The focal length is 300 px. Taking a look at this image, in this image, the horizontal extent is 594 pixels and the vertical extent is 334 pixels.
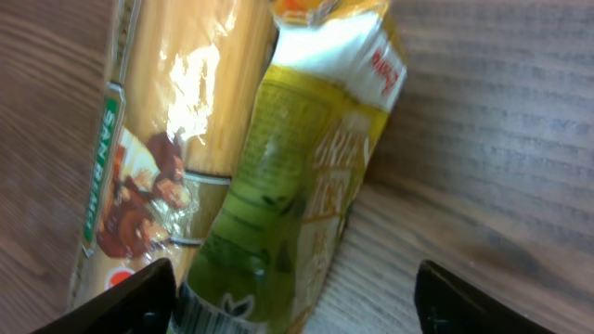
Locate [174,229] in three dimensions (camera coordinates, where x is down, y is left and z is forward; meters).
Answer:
(0.026, 0.049, 0.123)

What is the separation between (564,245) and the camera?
0.328 feet

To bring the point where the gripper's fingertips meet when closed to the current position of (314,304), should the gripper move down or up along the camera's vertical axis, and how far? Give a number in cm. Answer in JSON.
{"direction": "down", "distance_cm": 2.2}

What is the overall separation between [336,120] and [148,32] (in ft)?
0.28

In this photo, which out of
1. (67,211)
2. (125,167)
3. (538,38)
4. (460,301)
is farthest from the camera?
(67,211)

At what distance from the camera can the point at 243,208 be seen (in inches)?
3.05

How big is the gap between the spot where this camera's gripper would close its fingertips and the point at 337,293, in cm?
4.6

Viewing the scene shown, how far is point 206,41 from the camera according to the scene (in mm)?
112

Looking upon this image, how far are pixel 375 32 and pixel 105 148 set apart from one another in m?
0.12

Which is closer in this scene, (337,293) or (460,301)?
(460,301)

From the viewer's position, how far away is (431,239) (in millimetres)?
116

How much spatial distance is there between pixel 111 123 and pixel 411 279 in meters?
0.14

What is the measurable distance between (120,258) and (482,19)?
169 mm

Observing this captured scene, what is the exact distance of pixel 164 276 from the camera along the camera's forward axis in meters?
0.09

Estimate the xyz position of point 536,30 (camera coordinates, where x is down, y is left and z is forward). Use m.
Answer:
(-0.045, -0.081, 0.100)

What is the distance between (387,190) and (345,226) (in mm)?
23

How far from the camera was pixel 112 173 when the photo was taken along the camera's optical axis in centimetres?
12.8

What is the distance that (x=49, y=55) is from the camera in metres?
0.20

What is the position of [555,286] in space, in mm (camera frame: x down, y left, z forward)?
(41, -89, 102)

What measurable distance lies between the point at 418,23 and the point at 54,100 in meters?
0.23

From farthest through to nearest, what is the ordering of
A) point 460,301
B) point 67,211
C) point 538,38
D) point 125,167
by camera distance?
1. point 67,211
2. point 125,167
3. point 538,38
4. point 460,301

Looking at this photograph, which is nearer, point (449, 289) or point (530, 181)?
point (449, 289)

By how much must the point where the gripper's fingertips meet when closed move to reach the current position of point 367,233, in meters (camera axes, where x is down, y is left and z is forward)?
(-0.007, -0.030, 0.030)

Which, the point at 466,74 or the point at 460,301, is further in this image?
the point at 466,74

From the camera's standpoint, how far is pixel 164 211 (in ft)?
0.40

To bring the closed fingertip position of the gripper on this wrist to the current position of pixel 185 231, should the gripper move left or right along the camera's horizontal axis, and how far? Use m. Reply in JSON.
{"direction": "left", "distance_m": 0.045}

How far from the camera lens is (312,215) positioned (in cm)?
9.1
